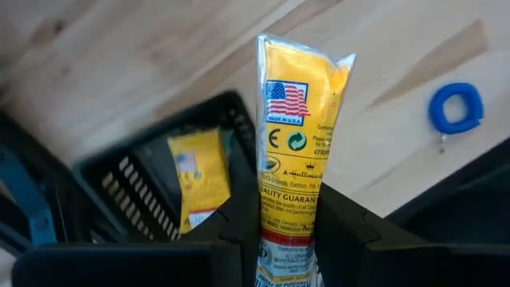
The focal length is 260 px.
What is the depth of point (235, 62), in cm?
19.9
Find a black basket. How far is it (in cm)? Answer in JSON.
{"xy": [124, 183], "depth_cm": 18.8}
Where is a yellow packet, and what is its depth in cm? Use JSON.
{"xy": [195, 147], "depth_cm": 18.2}
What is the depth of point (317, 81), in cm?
7.6
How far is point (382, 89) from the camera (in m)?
0.23
